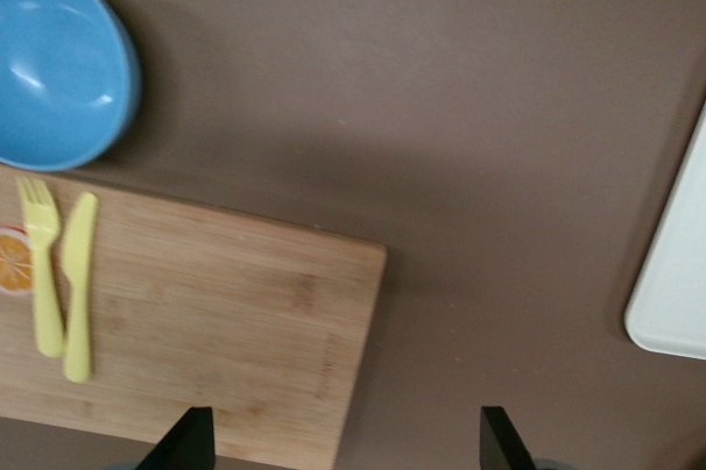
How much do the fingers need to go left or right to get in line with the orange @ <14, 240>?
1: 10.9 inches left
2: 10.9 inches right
1: 10.9 inches left
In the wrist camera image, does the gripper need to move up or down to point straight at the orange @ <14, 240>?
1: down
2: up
2: up
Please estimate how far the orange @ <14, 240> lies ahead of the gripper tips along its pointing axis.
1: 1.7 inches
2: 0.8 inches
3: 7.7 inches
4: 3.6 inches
3: 7.7 inches
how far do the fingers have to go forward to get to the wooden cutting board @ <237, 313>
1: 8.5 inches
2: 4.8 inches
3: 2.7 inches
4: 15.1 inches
1: 8.5 inches
